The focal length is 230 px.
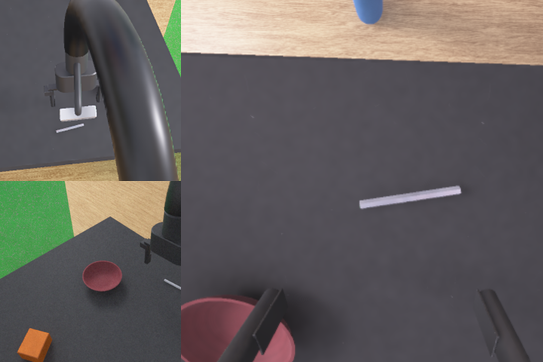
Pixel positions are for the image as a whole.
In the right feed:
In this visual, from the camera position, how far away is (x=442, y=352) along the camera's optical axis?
212mm

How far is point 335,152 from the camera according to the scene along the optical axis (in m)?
0.167

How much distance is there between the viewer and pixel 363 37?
884mm

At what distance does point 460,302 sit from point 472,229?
3.06 inches

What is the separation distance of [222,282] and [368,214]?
5.75 inches

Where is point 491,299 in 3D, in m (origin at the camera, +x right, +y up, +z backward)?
(0.065, -0.059, -0.100)

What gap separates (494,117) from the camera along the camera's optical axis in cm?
14.9

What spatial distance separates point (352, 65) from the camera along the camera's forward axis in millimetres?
151

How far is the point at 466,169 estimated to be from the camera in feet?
0.523

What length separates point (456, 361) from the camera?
214 mm

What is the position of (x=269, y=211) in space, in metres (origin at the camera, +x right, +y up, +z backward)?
(-0.068, -0.025, -0.185)

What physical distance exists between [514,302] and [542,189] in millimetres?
113

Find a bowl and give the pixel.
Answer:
(216,331)

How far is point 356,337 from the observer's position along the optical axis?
0.216 meters
